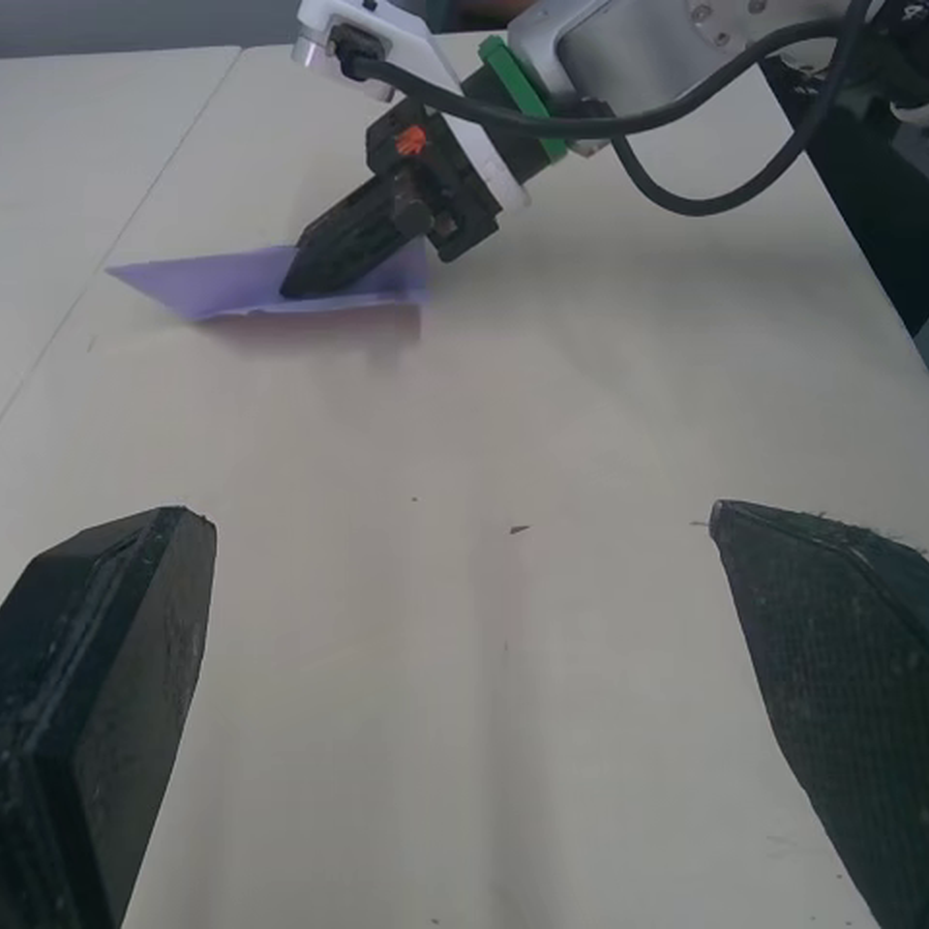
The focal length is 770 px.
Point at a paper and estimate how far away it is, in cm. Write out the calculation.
Position in the image: (221, 285)
Endpoints: (266, 247), (271, 313)
Size in pixels = sqrt((271 - 266)^2 + (313 - 247)^2) = 66 px
True size ≈ 2.9 cm
Depth = focal length * true size / size in pixels = 770 * 2.9 / 66 = 33.8 cm
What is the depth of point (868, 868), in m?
0.069
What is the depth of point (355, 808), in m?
0.213
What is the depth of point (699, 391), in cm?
31.1
